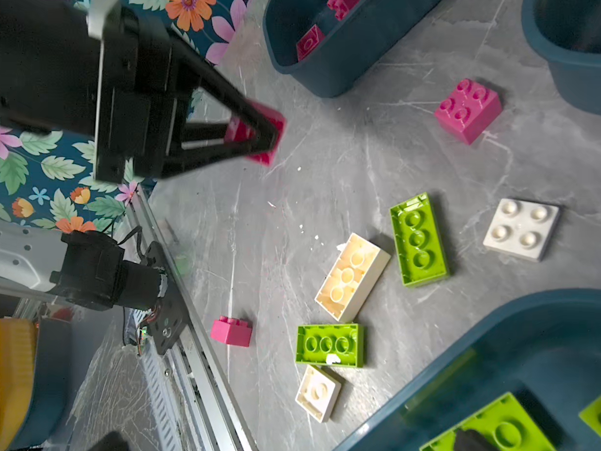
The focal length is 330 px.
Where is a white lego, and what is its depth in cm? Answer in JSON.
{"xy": [522, 224], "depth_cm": 20.6}
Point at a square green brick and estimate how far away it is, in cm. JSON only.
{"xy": [323, 341], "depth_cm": 28.3}
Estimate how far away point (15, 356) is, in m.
0.638
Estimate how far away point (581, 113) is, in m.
0.208
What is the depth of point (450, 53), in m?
0.284
